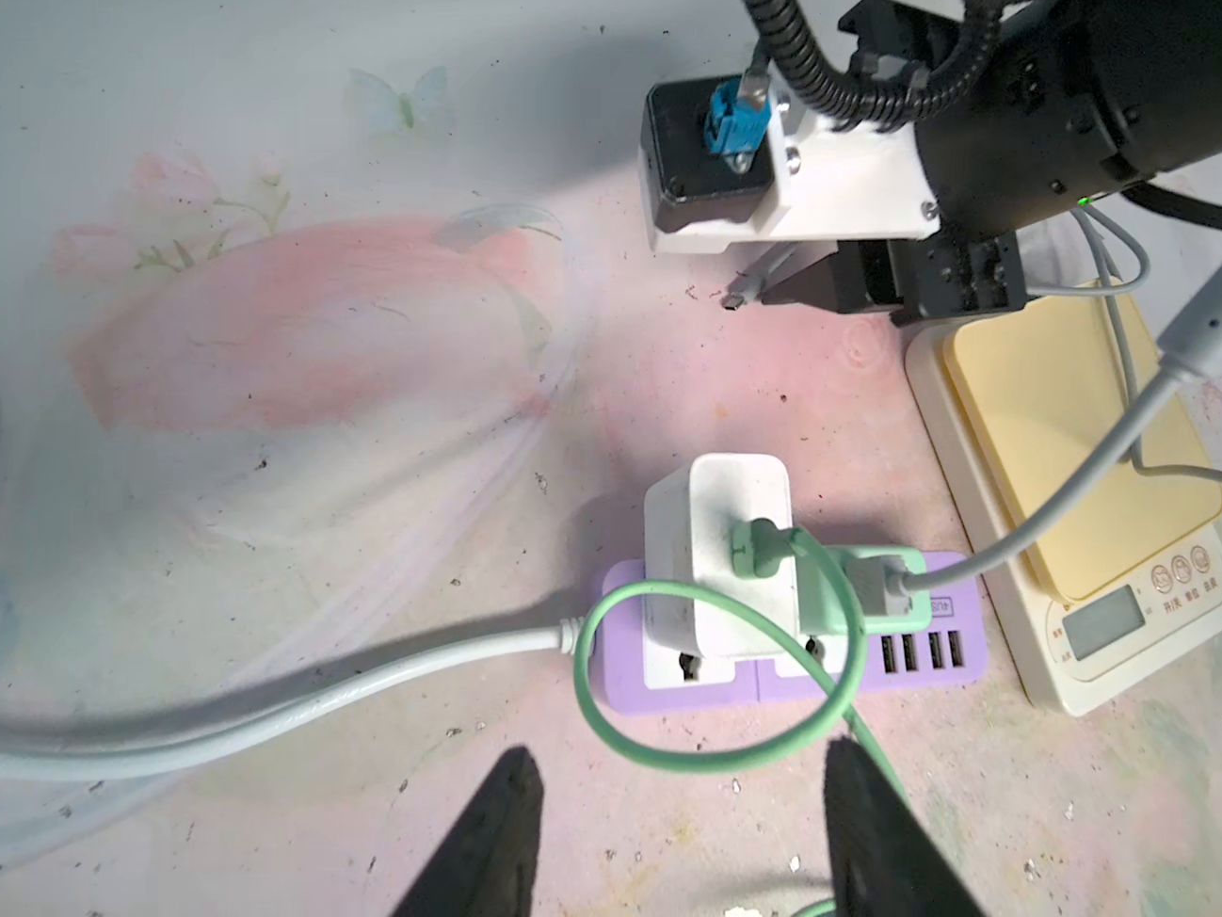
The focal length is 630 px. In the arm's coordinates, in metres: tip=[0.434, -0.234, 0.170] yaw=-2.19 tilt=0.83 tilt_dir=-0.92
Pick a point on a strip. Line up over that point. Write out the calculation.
Strip: at (923, 664)
Going straight down, the gripper lands at: (589, 690)
Gap right in the picture ≈ 0.138 m
Gap up in the picture ≈ -0.001 m
Picture right, in the arm's axes = (cos(yaw), sin(yaw)) = (cos(-2.19), sin(-2.19)) = (-0.580, -0.814)
Picture up, in the arm's axes = (-sin(yaw), cos(yaw)) = (0.814, -0.580)
Move = gap right × picture right + gap up × picture up = 0.138 × (-0.580, -0.814) + (-0.001) × (0.814, -0.580) = (-0.081, -0.112) m
Target = tip + move = (0.434, -0.234) + (-0.081, -0.112) = (0.353, -0.346) m
Length of the move = √((-0.081)² + (-0.112)²) = 0.138 m
Already lined up (within 0.02 m)? 0.138 ≥ 0.02, so no
